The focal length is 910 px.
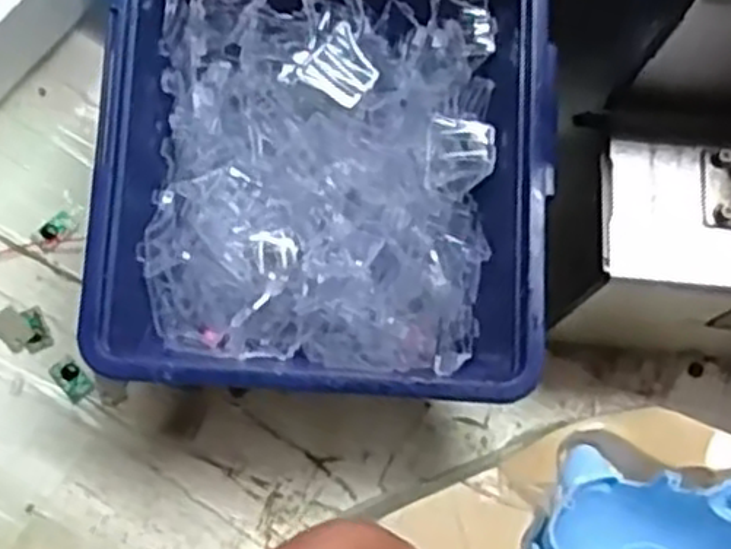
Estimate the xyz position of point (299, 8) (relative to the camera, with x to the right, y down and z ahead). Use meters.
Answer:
(-0.025, -0.096, 0.331)

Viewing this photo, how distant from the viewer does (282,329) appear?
0.315 m

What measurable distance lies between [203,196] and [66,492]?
11.4 cm

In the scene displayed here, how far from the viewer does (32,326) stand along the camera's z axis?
32.8 centimetres

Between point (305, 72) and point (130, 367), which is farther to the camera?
point (305, 72)

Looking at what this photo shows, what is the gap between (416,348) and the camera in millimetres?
311

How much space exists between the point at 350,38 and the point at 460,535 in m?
0.176

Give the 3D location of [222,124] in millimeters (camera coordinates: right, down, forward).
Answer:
(-51, -53, 320)

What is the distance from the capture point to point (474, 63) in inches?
13.07

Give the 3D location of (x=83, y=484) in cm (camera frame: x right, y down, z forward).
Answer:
(-9.9, 7.3, 31.0)

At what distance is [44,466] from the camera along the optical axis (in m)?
0.309

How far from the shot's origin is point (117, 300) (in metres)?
0.283

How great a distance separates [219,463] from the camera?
319 millimetres

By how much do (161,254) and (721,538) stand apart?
8.10 inches

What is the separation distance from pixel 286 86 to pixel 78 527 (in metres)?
0.171

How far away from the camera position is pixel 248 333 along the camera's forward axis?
1.028 feet

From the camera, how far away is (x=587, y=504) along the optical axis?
303 millimetres

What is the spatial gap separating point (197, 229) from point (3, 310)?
0.082 metres

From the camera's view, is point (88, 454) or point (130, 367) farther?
point (88, 454)

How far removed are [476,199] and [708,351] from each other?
114 mm
